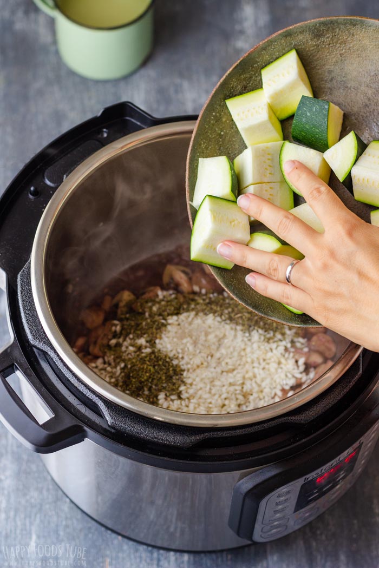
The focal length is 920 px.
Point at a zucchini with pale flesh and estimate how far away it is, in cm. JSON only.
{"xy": [217, 230], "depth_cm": 55.2}
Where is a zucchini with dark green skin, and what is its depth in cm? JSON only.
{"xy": [345, 157], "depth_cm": 56.1}
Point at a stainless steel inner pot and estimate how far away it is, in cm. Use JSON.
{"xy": [122, 237], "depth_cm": 71.1}
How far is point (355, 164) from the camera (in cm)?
55.8
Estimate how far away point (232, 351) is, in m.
0.686
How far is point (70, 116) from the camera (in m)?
0.855
